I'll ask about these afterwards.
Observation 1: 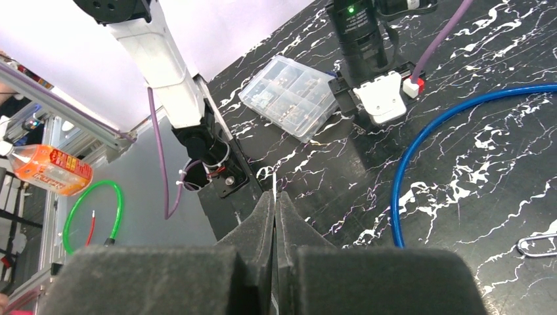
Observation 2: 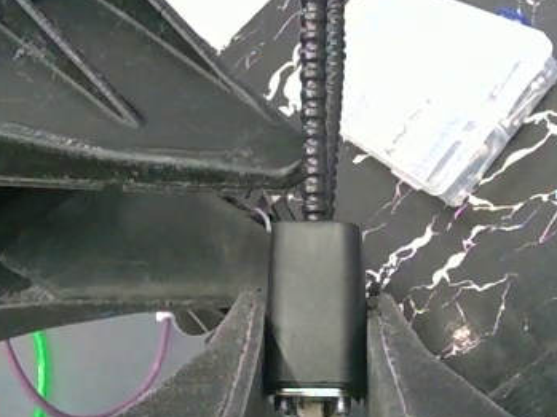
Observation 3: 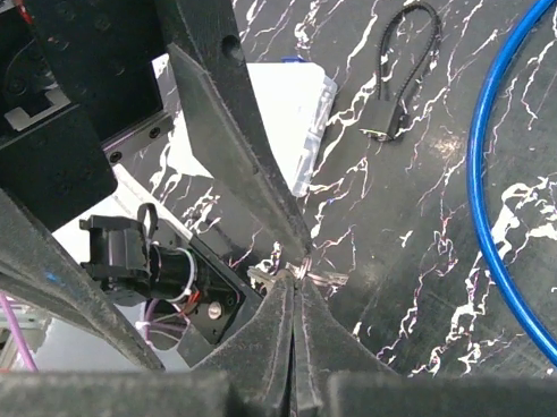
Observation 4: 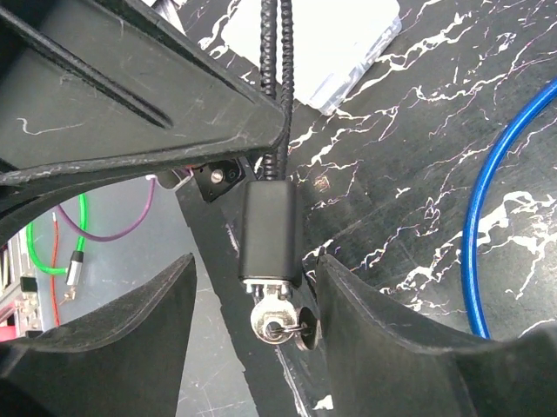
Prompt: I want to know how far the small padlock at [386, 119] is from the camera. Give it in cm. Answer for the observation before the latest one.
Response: That's 45.6 cm.

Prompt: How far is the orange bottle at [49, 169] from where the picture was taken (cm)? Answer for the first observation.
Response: Approximately 69.1 cm.

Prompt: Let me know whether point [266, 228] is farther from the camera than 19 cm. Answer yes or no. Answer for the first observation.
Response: No

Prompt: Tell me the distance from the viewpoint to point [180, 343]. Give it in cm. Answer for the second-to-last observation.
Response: Somewhere near 59.3 cm.

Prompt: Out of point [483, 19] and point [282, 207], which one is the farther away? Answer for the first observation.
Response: Point [483, 19] is further.

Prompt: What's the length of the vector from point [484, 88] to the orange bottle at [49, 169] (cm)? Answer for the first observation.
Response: That's roughly 93.5 cm.

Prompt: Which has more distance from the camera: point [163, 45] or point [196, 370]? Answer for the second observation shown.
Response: Point [163, 45] is deeper.

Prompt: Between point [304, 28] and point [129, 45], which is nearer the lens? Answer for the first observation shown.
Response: The nearer one is point [129, 45].

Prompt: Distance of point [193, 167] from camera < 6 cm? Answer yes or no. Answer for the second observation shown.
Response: No

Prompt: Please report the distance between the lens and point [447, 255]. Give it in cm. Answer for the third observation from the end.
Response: It's roughly 48.6 cm from the lens.

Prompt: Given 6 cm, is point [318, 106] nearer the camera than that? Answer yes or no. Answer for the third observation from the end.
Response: No

